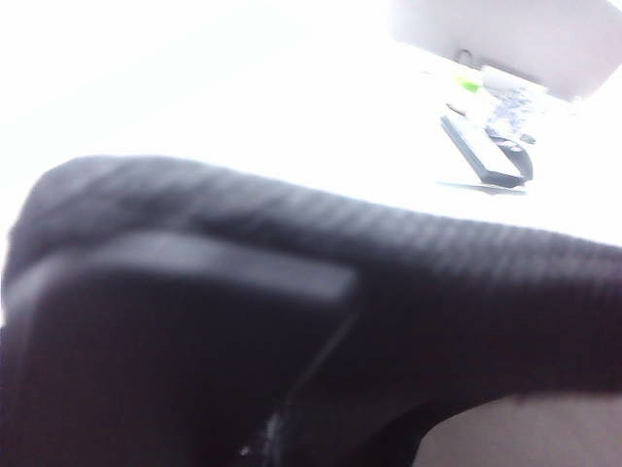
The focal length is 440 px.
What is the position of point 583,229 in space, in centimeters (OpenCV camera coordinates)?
(48.4, -1.0, 81.3)

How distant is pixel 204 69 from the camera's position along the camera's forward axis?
0.59 metres

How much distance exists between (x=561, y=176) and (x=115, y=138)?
37.35 inches

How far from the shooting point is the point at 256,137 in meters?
0.53

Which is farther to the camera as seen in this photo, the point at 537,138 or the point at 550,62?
the point at 550,62

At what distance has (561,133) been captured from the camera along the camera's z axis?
4.463 ft

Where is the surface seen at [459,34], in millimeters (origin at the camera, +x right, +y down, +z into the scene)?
(434, -621, 1377)

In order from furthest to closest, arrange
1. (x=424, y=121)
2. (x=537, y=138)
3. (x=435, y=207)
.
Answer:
(x=537, y=138), (x=424, y=121), (x=435, y=207)

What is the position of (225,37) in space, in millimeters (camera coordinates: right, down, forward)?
(-149, -316, 710)

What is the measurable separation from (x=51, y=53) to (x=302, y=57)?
0.44 m

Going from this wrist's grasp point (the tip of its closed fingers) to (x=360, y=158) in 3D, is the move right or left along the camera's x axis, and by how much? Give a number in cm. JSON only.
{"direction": "right", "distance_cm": 6.6}

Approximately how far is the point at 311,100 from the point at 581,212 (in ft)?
1.94

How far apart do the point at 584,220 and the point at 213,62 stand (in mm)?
731

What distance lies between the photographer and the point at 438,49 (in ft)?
4.58

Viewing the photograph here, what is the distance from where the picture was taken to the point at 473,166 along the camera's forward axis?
2.484ft

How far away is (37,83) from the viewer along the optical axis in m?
0.42

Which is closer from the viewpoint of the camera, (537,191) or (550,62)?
(537,191)

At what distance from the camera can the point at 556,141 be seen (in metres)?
1.25

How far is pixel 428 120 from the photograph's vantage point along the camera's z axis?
34.29 inches

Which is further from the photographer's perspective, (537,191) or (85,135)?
(537,191)

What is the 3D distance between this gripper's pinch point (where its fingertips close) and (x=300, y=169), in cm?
44.0

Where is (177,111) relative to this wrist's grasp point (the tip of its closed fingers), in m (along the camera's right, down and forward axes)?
(-0.148, -0.175, 0.397)

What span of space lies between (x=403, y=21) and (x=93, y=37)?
0.99 meters

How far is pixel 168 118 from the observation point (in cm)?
47.4

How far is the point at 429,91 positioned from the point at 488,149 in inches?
11.73

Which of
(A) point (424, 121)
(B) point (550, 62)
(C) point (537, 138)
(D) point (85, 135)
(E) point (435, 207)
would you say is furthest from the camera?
(B) point (550, 62)
